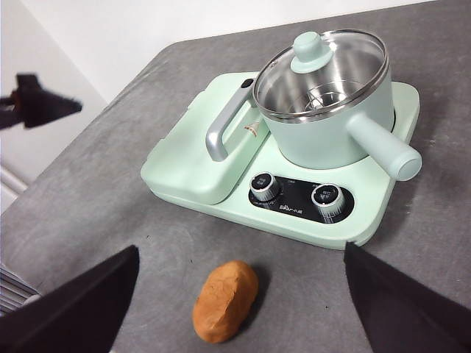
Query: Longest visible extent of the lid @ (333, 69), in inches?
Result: About 6.0 in, I think.
